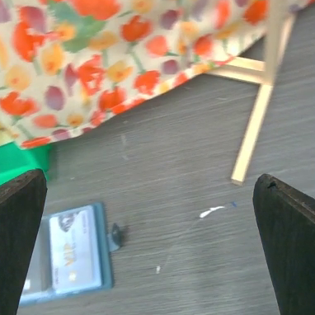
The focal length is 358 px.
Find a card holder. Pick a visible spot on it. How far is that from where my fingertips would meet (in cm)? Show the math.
Where the fingertips would meet: at (147, 182), depth ≈ 14.9 cm
Card holder: at (74, 253), depth ≈ 42.8 cm
Forward = object depth - fingertip depth = 42.8 - 14.9 = 27.9 cm
Right of the fingertips ≈ -9.4 cm
Down from the fingertips ≈ 12.0 cm
Distance = √(forward² + right² + down²) = √(27.9² + (-9.4)² + 12.0²) = 31.8 cm
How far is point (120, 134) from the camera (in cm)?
48.0
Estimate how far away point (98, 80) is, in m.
0.376
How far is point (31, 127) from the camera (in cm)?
37.6
